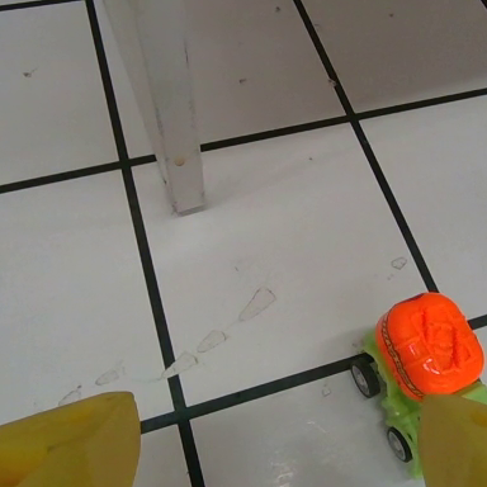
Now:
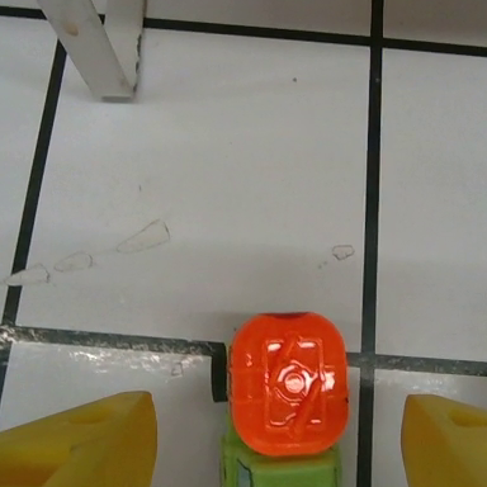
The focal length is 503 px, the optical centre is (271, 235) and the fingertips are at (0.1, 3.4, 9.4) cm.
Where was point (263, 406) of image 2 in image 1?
[431, 359]
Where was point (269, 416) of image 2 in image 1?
[438, 364]
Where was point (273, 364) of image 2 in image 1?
[424, 329]
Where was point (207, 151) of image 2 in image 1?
[274, 226]
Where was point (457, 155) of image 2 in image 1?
[440, 173]
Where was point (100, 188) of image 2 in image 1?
[207, 279]
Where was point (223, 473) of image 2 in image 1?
[407, 440]
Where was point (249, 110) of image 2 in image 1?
[289, 189]
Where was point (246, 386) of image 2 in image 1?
[411, 352]
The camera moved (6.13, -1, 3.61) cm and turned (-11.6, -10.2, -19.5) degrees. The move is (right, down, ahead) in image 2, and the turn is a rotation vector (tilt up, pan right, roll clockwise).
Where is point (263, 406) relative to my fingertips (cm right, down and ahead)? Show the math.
In image 1: (431, 359)
Lens distortion: small
Corrected for the turn = (431, 359) rotated by (11.6, 10.2, 19.5) degrees = (490, 323)
Parallax in x = 490 − 263 = 227 px
Pixels from centre = 490 − 271 = 219 px
Depth = (focal length × move right − pixels from centre × move ahead) ÷ parallax = (503 × 6.13 − 219 × 3.61) ÷ 227 = (3083.39 − 790.59) ÷ 227 = 2292.8 ÷ 227 = 10.1 cm
Right of the camera = (x − centre x) × depth ÷ focal length = (263 − 271) × 10.1 ÷ 503 = -0.2 cm
Down from the camera = (y − centre y) × depth ÷ focal length = (406 − 235) × 10.1 ÷ 503 = 3.4 cm
From the fingertips = (right, down, depth) − fingertips = (-0.2, 3.4, 10.1) − (0.1, 3.4, 9.4) = (-0.3, 0.0, 0.7) cm
Between the fingers? maybe
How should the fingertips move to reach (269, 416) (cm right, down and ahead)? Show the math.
In image 1: (438, 364)
Lens distortion: small
Corrected for the turn = (438, 364) rotated by (11.6, 10.2, 19.5) degrees = (495, 331)
Parallax in x = 495 − 269 = 226 px
Pixels from centre = 495 − 271 = 224 px
Depth = (focal length × move right − pixels from centre × move ahead) ÷ parallax = (503 × 6.13 − 224 × 3.61) ÷ 226 = (3083.39 − 808.64) ÷ 226 = 2274.75 ÷ 226 = 10.1 cm
Right of the camera = (x − centre x) × depth ÷ focal length = (269 − 271) × 10.1 ÷ 503 = 0.0 cm
Down from the camera = (y − centre y) × depth ÷ focal length = (416 − 235) × 10.1 ÷ 503 = 3.6 cm
From the fingertips = (right, down, depth) − fingertips = (0.0, 3.6, 10.1) − (0.1, 3.4, 9.4) = (-0.1, 0.2, 0.7) cm
Between the fingers? yes
